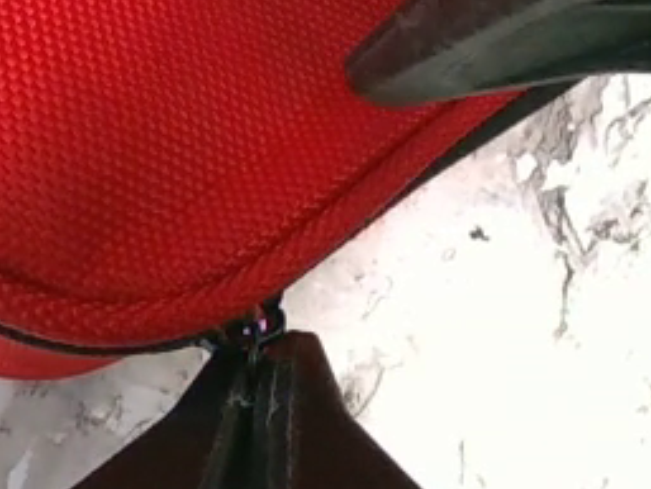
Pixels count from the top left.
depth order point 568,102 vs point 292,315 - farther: point 568,102
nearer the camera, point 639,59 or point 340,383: point 639,59
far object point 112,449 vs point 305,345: point 112,449
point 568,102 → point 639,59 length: 17.7 cm
